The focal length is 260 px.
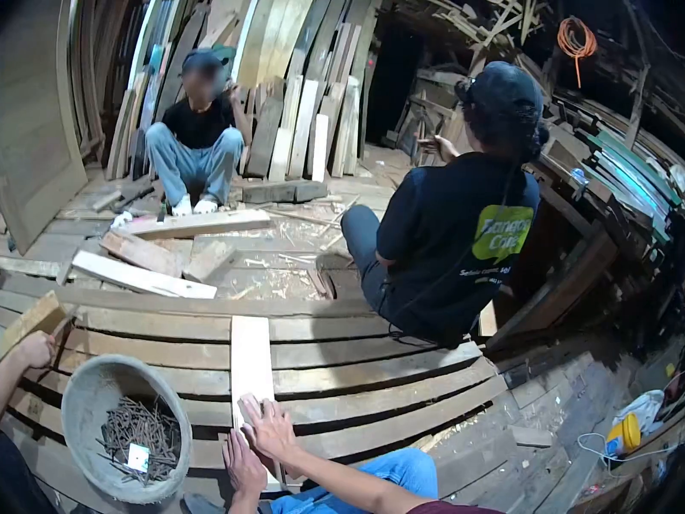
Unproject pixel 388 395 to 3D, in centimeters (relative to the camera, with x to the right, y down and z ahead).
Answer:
(13.6, 41.0, 69.3)

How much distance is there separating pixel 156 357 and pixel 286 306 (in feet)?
1.429

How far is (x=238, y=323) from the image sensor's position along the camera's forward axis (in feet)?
2.248

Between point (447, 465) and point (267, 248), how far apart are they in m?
1.114

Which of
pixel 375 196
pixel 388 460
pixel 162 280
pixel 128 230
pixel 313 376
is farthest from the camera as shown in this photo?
pixel 375 196

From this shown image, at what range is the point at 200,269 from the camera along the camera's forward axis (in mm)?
886

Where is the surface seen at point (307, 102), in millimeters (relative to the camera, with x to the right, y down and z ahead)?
(-245, -1076, 1597)

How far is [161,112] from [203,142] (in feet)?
1.481

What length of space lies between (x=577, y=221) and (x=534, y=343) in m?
0.739

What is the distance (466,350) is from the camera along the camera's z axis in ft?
2.883

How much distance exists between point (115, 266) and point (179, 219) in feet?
1.280

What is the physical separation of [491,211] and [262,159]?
146.6 centimetres

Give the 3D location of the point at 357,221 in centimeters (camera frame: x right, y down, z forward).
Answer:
(5.6, -12.9, 95.1)

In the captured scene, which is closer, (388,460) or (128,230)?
(388,460)

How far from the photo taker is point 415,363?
79.0 centimetres

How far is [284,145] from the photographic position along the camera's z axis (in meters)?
1.614

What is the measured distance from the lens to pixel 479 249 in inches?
22.14

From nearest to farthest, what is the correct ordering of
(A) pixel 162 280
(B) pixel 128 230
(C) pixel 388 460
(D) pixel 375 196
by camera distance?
1. (C) pixel 388 460
2. (A) pixel 162 280
3. (B) pixel 128 230
4. (D) pixel 375 196

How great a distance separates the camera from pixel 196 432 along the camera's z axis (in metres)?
0.477

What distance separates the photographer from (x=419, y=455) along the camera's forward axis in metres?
0.398

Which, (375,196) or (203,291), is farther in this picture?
(375,196)

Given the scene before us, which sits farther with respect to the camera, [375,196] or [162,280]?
[375,196]

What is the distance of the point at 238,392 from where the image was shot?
53.3 centimetres
